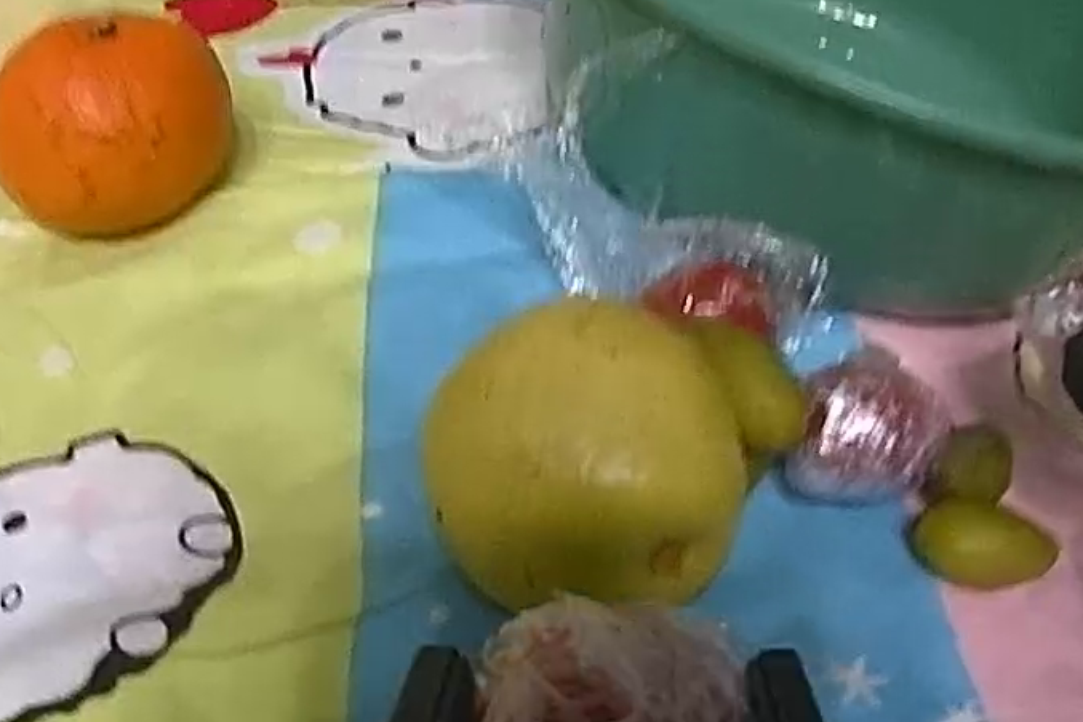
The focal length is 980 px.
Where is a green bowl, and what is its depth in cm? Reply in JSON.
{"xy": [976, 88], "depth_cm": 33.6}
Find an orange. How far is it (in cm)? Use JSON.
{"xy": [114, 109], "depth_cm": 19.4}
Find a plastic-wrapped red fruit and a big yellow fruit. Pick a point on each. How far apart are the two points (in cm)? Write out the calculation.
Plastic-wrapped red fruit: pixel (717, 290), depth: about 20.2 cm
Big yellow fruit: pixel (576, 442), depth: about 14.8 cm
Gap in the image plane: about 4.1 cm
Depth gap = 20.2 - 14.8 = 5.4 cm
Total distance = sqrt(gap in the image plane^2 + depth gap^2) = sqrt(4.1^2 + 5.4^2) = 6.8 cm
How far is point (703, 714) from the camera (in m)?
0.10
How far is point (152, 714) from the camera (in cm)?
14.3
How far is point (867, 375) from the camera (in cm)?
20.1
